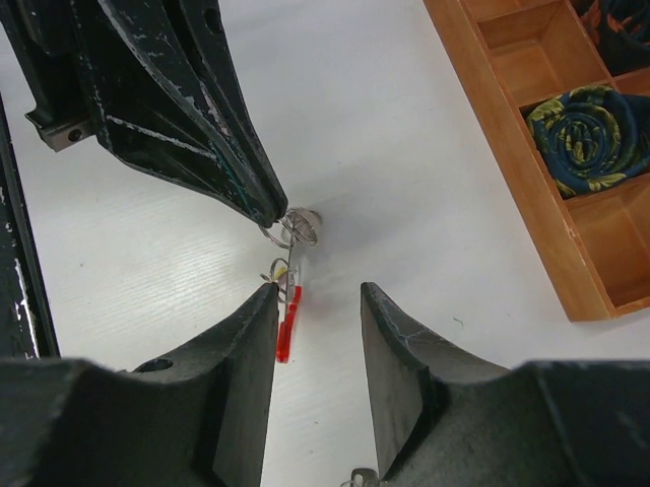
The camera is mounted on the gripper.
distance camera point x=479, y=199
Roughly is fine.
~0.34 metres
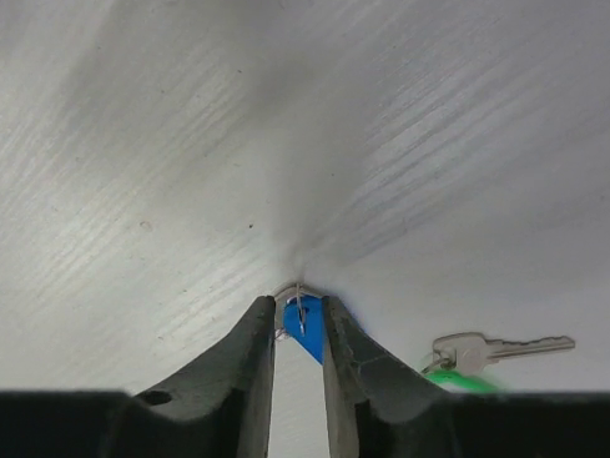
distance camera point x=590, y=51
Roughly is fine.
~0.11 metres
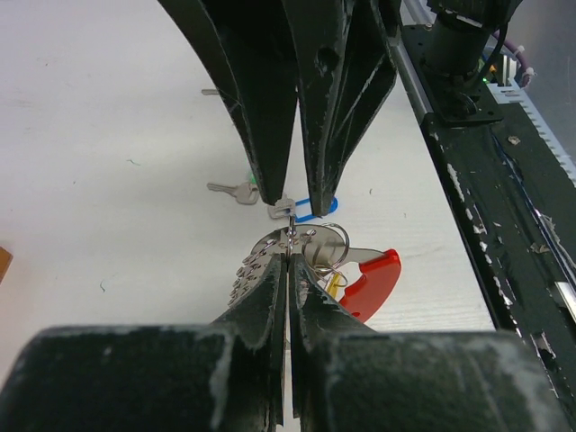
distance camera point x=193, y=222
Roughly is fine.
~0.32 metres
